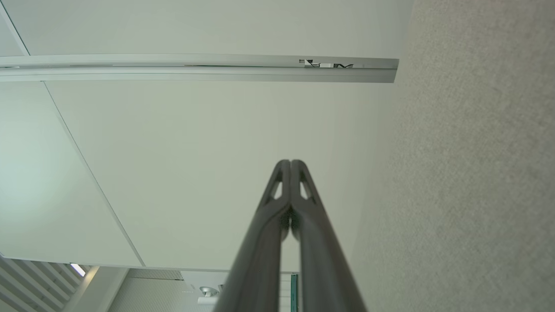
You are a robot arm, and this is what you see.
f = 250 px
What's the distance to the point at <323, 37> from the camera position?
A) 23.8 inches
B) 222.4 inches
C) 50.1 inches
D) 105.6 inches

A

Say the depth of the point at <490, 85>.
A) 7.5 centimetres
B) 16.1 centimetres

B

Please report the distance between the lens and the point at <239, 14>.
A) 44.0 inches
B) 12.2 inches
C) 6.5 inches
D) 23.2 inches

D

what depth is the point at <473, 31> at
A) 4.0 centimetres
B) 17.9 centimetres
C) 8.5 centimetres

B

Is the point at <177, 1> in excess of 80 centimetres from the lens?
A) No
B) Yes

A

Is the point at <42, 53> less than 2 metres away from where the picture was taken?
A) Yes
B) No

A

